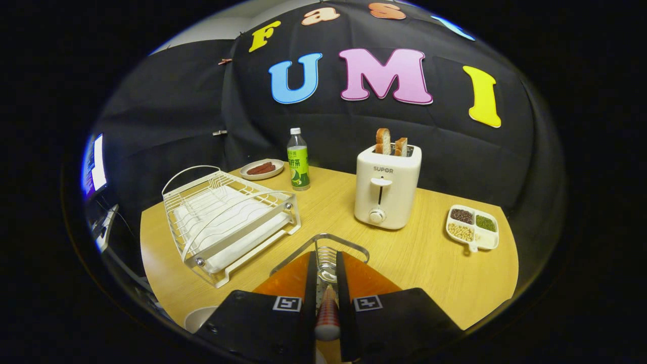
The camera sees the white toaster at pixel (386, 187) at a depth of 27.9 centimetres.
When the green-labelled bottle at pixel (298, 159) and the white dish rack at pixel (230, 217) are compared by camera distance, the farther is the green-labelled bottle.
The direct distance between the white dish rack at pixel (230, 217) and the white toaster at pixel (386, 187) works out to 37.5 centimetres.
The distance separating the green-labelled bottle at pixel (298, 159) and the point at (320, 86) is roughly 40.5 centimetres.
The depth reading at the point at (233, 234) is 21.1 centimetres.
